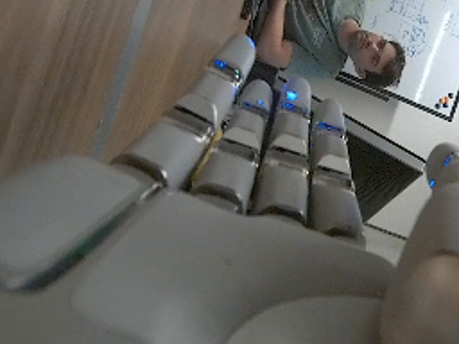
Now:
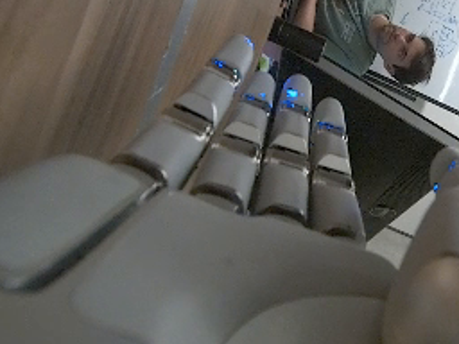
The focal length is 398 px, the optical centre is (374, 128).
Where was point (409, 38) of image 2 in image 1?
[381, 45]
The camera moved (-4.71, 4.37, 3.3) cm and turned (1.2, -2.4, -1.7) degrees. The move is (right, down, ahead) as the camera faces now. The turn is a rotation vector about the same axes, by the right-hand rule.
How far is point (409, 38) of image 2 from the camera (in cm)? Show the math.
Match in image 1: (381, 45)
Lens distortion: small, but non-square pixels can throw off triangulation
Depth ~ 162.7 cm
